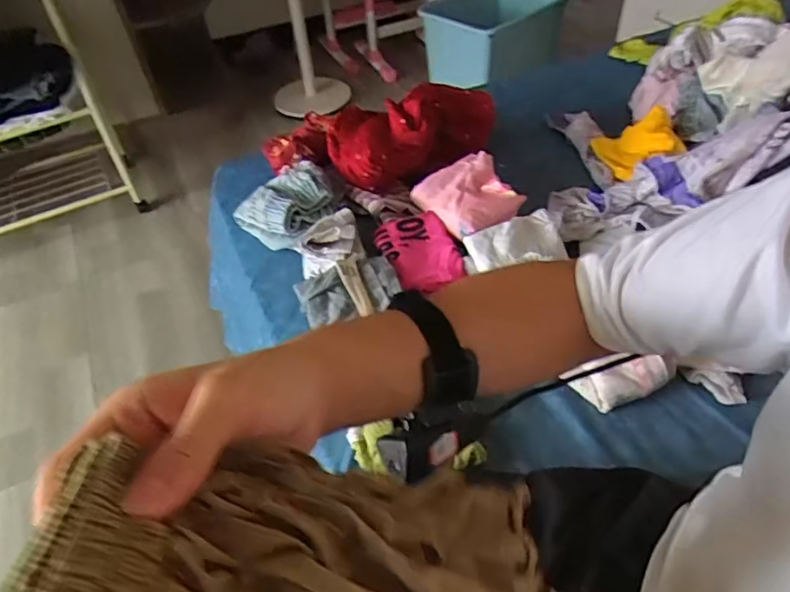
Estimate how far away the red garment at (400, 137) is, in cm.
94.9
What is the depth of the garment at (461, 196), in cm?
85.7
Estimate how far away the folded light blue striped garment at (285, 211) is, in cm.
88.2
